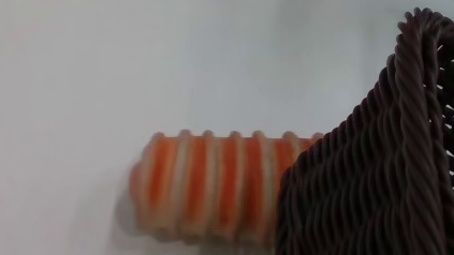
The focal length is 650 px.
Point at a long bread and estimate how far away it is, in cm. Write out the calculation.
Pixel: (218, 185)
Edge pixels: (221, 242), (226, 137)
Apparent size = sqrt((226 - 221)^2 + (242 - 137)^2) = 105 px
Real size ≈ 6.0 cm
Distance = focal length * real size / apparent size = 650 * 6.0 / 105 = 37.1 cm
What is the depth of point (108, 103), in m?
0.42
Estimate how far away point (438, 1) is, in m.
0.55
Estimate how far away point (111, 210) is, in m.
0.37
